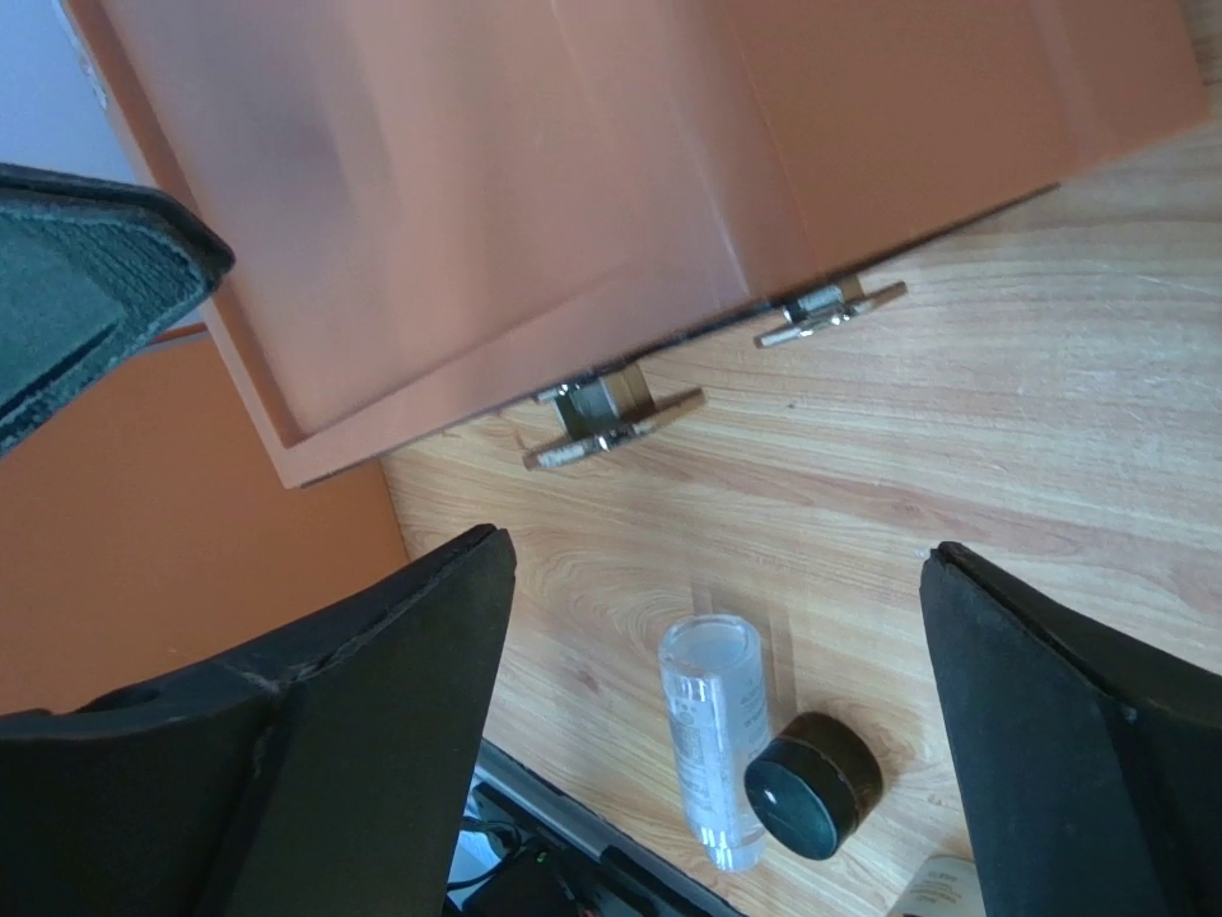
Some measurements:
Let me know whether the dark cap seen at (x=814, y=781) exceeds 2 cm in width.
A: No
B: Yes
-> B
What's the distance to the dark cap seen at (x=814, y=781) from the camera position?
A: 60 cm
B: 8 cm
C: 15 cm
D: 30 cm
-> D
